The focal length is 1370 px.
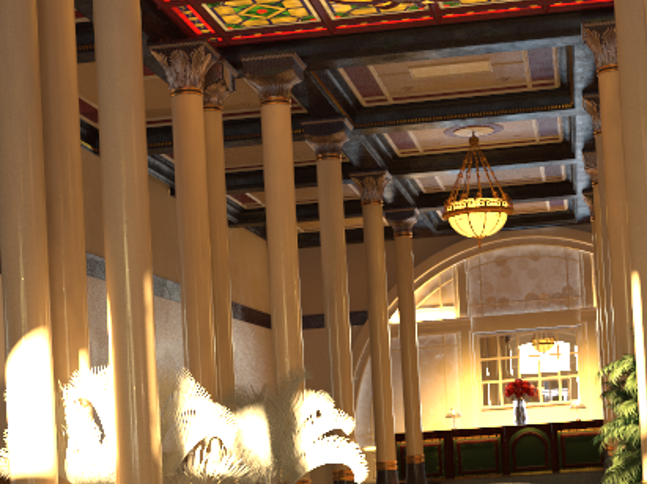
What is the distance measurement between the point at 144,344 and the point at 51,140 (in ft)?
7.17

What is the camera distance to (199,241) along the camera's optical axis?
1542cm

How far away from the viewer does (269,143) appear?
640 inches

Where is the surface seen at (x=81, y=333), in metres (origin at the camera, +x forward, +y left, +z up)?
(11.43, 1.97, -0.77)

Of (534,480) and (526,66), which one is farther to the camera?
(534,480)

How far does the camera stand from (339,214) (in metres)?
19.6

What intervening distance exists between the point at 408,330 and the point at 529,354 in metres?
5.22

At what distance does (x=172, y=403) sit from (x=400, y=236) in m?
16.9

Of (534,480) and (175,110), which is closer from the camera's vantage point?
(175,110)

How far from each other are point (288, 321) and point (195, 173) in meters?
2.01

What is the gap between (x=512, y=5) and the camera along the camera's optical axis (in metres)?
15.8

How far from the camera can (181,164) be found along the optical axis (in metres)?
15.5

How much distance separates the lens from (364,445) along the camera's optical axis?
104 feet

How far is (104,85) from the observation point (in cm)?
1070

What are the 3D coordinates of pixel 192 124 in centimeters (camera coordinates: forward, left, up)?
(1561, 144, 128)

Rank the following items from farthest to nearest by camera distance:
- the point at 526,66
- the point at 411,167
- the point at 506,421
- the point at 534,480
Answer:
the point at 506,421 > the point at 534,480 > the point at 411,167 > the point at 526,66

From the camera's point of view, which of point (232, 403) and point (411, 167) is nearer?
point (232, 403)

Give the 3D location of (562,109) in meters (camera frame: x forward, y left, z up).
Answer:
(19.89, -3.46, 1.91)

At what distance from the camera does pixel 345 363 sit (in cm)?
1923

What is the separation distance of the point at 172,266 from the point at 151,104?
5.55 meters

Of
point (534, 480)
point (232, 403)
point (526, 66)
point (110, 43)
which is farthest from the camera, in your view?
point (534, 480)

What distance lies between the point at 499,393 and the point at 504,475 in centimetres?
351

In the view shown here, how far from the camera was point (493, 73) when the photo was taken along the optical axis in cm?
1886
